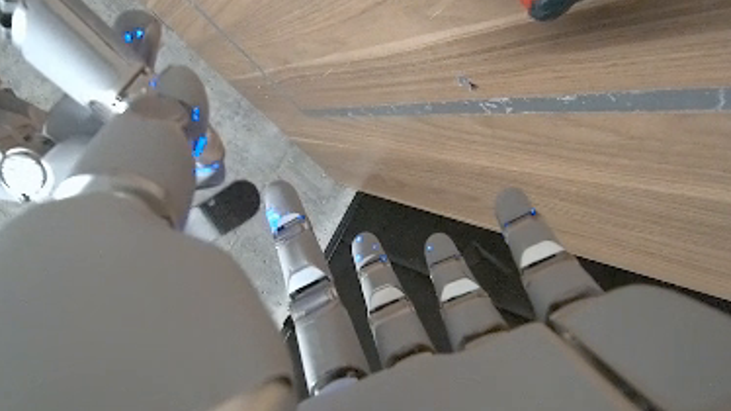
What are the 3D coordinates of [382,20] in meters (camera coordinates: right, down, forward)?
(0.014, -0.148, 0.404)

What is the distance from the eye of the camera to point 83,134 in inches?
5.83

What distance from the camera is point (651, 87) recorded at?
11.27 inches

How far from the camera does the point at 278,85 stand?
0.73 m

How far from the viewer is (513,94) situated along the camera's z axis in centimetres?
37.7

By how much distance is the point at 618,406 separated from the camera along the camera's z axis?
5.8 cm

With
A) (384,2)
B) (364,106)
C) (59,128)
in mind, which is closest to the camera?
(59,128)

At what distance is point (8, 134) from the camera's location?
0.469 feet

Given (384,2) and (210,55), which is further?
(210,55)

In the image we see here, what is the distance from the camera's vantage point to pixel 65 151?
0.471 ft

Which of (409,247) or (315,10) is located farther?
(409,247)

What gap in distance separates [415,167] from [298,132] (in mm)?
348

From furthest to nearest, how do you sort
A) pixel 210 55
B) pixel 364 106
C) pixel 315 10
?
pixel 210 55
pixel 364 106
pixel 315 10

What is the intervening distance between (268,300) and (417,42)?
0.77m

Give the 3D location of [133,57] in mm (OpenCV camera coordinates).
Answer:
(-72, -42, 137)

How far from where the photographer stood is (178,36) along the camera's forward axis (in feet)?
2.79

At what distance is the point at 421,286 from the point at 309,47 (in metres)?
0.42

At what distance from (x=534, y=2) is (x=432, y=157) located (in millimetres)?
357

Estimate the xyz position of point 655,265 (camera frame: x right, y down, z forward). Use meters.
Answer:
(0.300, 0.059, 0.462)

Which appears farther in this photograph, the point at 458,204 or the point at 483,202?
the point at 458,204

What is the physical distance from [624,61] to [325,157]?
702mm

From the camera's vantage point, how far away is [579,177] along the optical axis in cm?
41.5

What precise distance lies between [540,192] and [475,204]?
149 millimetres
